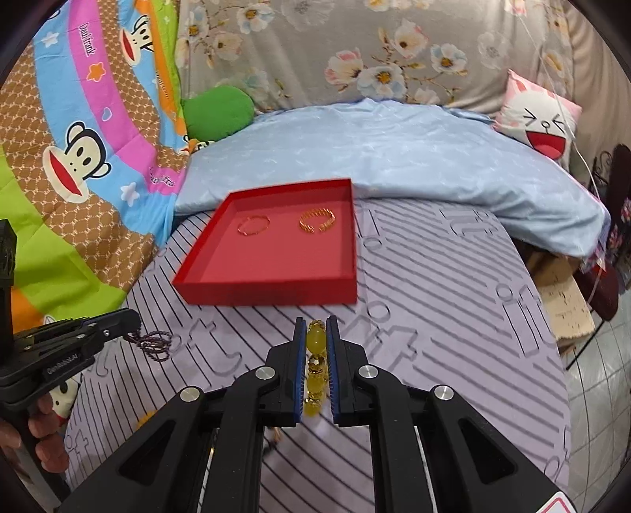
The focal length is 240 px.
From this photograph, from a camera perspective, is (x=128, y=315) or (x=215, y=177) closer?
(x=128, y=315)

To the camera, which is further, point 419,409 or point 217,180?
point 217,180

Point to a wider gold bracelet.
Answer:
(316, 219)

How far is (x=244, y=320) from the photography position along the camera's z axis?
0.952 feet

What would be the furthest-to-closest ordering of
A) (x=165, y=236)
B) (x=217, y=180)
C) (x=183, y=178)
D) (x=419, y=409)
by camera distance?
(x=183, y=178) > (x=217, y=180) > (x=165, y=236) > (x=419, y=409)

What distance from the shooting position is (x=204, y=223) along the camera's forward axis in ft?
1.567

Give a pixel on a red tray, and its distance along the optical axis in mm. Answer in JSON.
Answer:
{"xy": [272, 293], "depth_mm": 277}

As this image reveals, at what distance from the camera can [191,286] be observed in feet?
0.929

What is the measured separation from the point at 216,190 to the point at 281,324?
36.6cm

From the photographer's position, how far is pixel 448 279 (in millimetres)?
283

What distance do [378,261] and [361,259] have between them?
0.074 ft

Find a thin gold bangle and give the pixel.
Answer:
(254, 226)

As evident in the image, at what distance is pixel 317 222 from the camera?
41.2cm

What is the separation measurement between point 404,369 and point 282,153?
581 mm

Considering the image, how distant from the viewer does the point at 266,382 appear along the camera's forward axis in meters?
0.071

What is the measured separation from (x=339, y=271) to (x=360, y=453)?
22.2 centimetres

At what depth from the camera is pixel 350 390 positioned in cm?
7.1

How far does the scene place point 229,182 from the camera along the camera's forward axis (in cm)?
51.0

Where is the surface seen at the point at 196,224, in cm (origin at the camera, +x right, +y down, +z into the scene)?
(-26.0, -8.9, 48.1)

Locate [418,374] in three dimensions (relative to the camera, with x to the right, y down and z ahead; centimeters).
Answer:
(10.0, 10.8, 21.0)

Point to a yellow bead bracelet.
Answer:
[315, 362]
